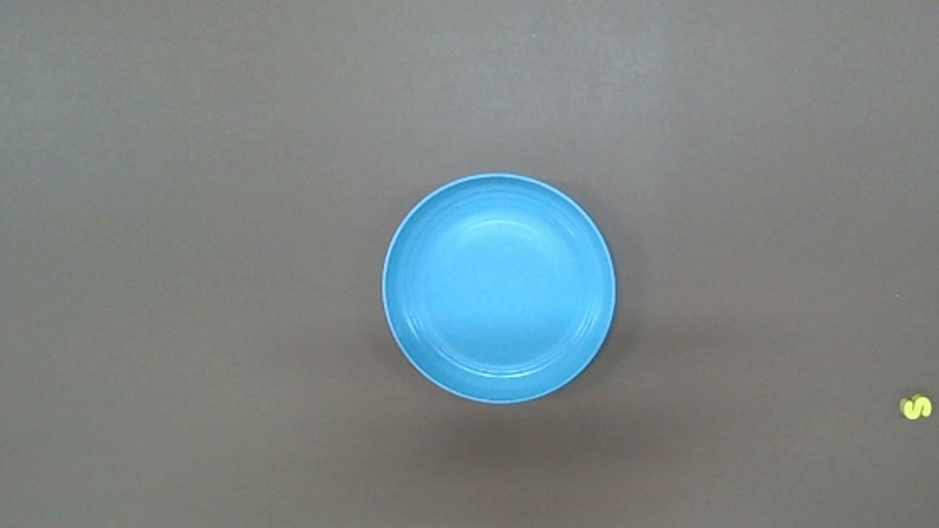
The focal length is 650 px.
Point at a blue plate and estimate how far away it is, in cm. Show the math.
Pixel: (497, 265)
Opposite edges: (383, 289), (614, 289)
Span in pixels = 614 − 383 = 231 px
Real span ≈ 19.5 cm
Distance = focal length × real span / span in pixels = 650 × 19.5 / 231 = 54.9 cm
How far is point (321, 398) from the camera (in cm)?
59.5
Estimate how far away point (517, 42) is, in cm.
52.5
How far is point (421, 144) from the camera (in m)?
0.544
